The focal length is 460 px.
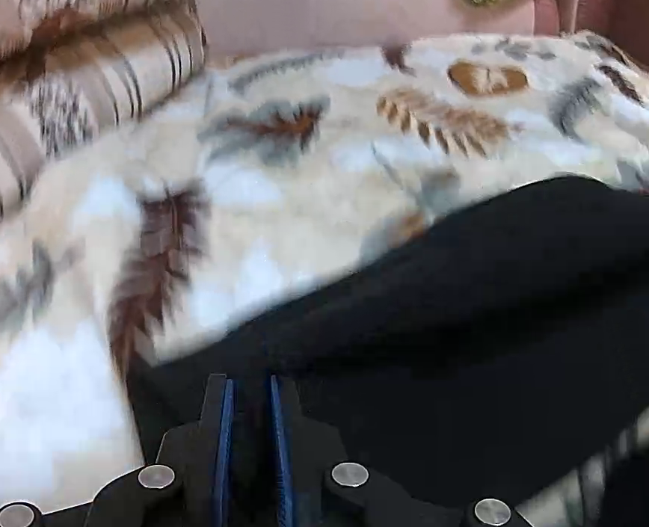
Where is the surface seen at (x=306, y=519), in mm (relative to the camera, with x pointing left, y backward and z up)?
(1, -66, -41)

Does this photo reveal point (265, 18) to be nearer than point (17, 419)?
No

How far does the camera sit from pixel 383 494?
2.78 inches

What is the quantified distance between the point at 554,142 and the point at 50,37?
1.512ft

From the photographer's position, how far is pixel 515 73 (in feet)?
1.853

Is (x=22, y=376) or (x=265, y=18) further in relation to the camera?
(x=265, y=18)

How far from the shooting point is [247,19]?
23.90 inches

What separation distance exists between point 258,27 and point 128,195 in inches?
18.53

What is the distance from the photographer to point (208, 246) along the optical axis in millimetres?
275

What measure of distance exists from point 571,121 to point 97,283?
50.9 cm

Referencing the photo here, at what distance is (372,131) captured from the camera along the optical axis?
39.7 cm

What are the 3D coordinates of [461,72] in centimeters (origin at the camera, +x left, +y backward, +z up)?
(-18.8, -54.8, 24.6)

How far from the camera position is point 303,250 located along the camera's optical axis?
27.7cm

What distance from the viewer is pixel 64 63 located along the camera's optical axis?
30.6cm

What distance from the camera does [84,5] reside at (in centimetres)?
26.5

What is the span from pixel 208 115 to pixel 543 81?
458 mm

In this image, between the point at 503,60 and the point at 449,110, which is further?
the point at 503,60

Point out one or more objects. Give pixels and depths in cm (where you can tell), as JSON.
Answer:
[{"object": "black pants", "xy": [506, 282]}, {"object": "leaf-patterned blanket", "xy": [319, 147], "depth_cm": 36.8}]
